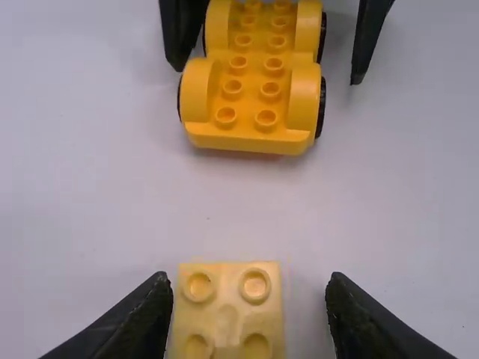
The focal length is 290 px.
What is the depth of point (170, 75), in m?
0.166
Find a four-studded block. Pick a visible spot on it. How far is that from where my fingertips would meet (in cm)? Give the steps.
Where the fingertips would meet: at (247, 288), depth ≈ 9.5 cm
Four-studded block: at (227, 311), depth ≈ 8.5 cm
Forward = object depth − fingertip depth = 8.5 − 9.5 = -1.0 cm
Right of the fingertips ≈ -0.6 cm
Down from the fingertips ≈ 0.3 cm
Straight-line distance = √(forward² + right² + down²) = √((-1.0)² + (-0.6)² + 0.3²) = 1.2 cm
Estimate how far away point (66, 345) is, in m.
0.054
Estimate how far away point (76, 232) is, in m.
0.121
